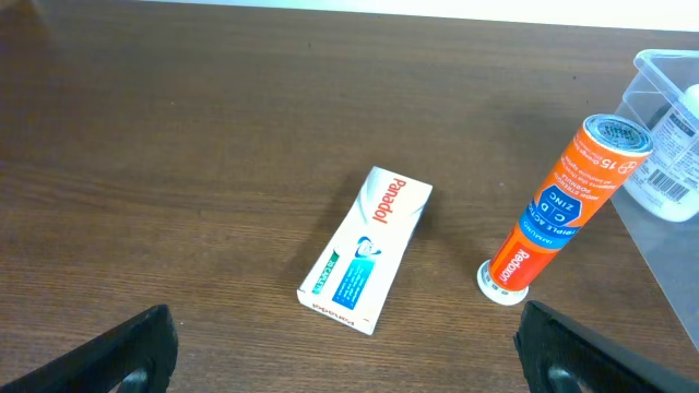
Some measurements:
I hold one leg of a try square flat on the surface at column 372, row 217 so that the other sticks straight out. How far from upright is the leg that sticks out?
0°.
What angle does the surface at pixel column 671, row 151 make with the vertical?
8°.
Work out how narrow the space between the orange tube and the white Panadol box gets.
5.3 centimetres.
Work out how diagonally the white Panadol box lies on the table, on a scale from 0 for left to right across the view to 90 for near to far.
65°.
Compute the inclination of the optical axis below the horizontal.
49°.
